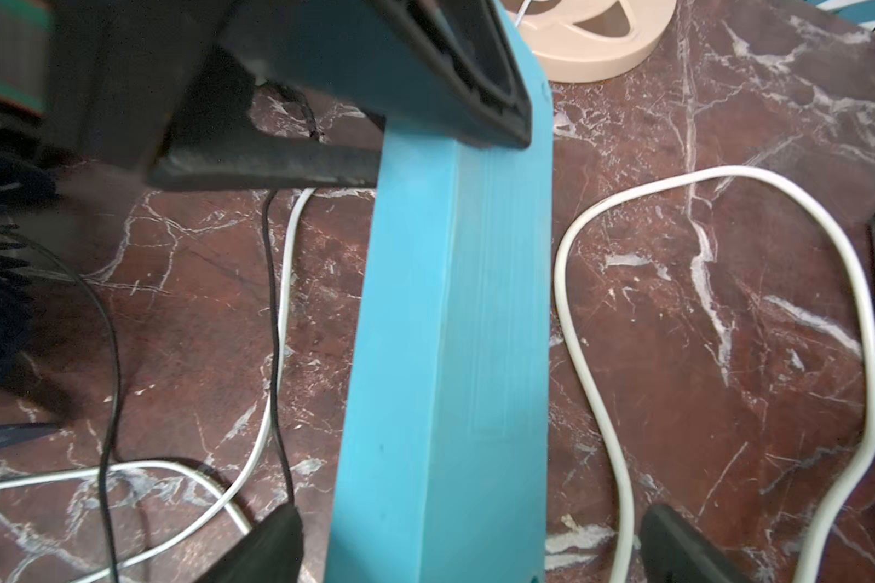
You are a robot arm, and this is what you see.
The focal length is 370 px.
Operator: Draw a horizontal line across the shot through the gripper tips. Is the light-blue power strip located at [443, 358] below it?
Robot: No
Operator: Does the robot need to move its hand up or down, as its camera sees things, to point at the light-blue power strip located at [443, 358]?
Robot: Up
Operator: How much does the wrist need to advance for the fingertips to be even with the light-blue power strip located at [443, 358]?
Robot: Approx. 0.3 inches
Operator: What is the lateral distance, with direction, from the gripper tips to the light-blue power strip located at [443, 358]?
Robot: Left: 0.3 inches
